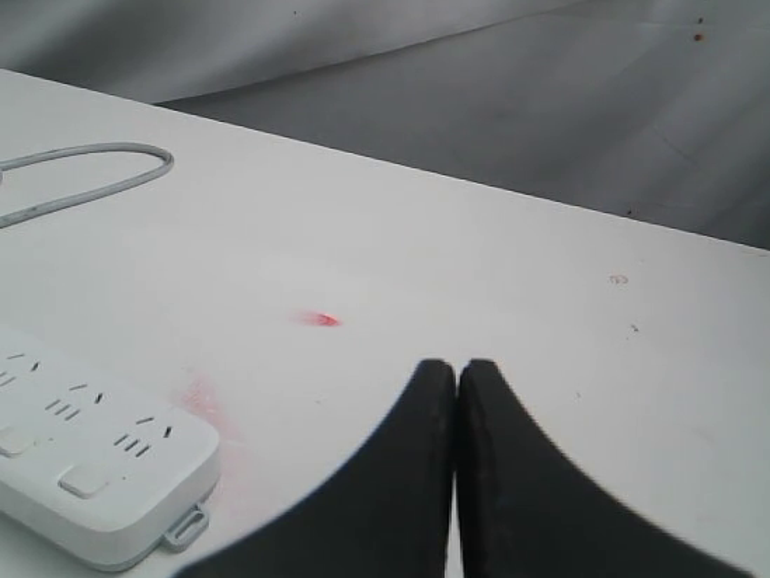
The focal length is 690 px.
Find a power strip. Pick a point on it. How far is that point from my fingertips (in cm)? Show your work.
Where the fingertips would meet: pixel (456, 446), depth ≈ 12.0 cm
Power strip: pixel (110, 470), depth ≈ 27.6 cm
Ahead = object depth - fingertip depth = 27.6 - 12.0 = 15.6 cm
Right of the fingertips ≈ -13.5 cm
Down from the fingertips ≈ 5.2 cm
Straight-line distance = √(ahead² + right² + down²) = √(15.6² + (-13.5)² + 5.2²) = 21.3 cm
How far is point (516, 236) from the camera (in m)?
0.610
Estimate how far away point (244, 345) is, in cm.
40.7
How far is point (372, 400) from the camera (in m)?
0.383
